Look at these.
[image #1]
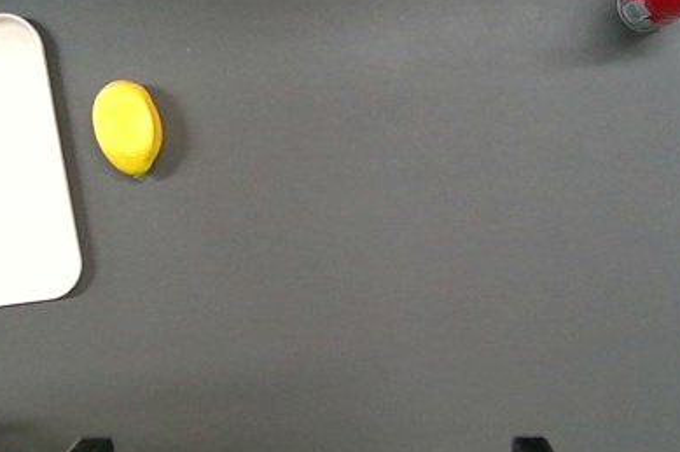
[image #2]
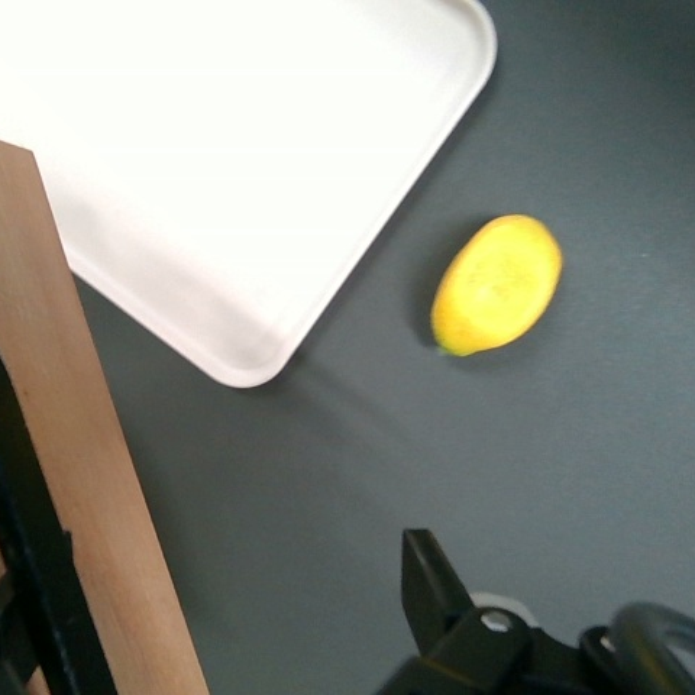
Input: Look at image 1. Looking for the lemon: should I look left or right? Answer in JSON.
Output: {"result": "left"}
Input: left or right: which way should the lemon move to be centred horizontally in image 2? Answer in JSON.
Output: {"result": "left"}
